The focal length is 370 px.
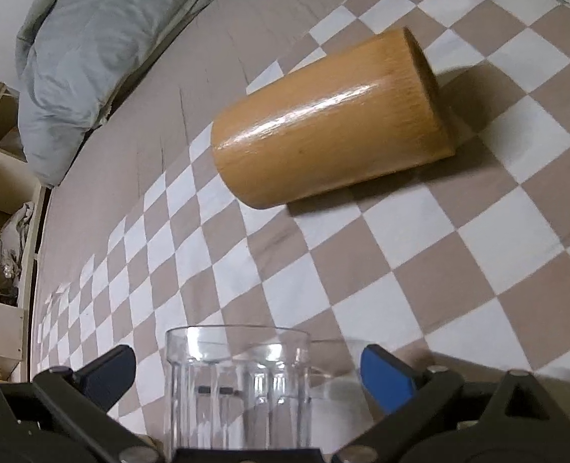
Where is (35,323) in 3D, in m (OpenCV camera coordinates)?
(-0.537, 0.193, 0.660)

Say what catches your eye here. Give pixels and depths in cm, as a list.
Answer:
- mug (239,390): 9.9 cm
- wooden cup (331,124): 16.4 cm
- checkered cloth (469,260): 16.0 cm

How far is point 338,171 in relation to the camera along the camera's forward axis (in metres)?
0.18

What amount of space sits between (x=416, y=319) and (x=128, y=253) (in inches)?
11.99

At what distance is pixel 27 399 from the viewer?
69 mm

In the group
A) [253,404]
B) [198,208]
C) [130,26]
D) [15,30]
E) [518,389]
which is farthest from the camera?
[15,30]

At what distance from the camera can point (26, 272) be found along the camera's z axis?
75.7 cm

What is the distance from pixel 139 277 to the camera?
1.112 ft

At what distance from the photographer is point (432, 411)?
6.9 centimetres

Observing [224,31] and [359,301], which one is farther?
[224,31]

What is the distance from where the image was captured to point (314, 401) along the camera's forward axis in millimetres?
187

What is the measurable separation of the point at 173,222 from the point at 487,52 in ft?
0.94

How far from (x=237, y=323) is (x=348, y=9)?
264mm

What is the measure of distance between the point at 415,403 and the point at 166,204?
0.31 meters

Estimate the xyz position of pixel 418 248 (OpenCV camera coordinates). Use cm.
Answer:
(6.7, 0.8, 17.9)

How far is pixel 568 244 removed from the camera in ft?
0.43

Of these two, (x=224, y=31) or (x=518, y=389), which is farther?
(x=224, y=31)

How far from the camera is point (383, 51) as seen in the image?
0.15 m
